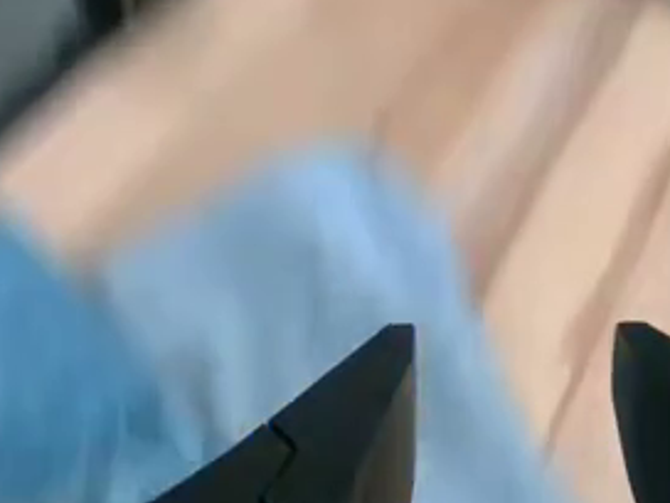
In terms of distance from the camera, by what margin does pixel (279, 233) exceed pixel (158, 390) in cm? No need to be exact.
5 centimeters
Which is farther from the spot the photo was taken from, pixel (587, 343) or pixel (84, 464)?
pixel (587, 343)
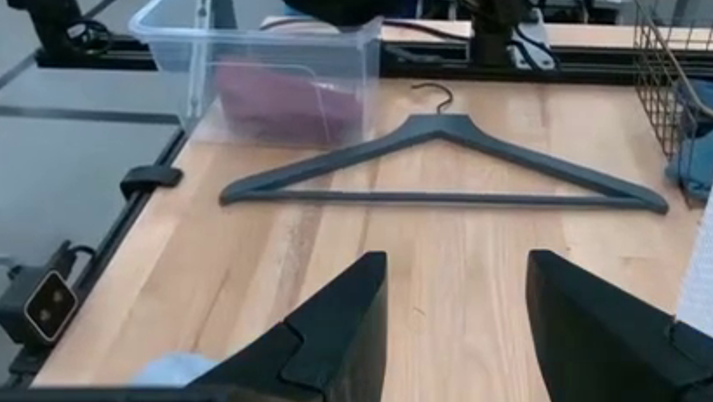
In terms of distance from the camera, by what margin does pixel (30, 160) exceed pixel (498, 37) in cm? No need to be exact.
150 centimeters
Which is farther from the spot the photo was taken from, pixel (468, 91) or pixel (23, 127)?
pixel (23, 127)
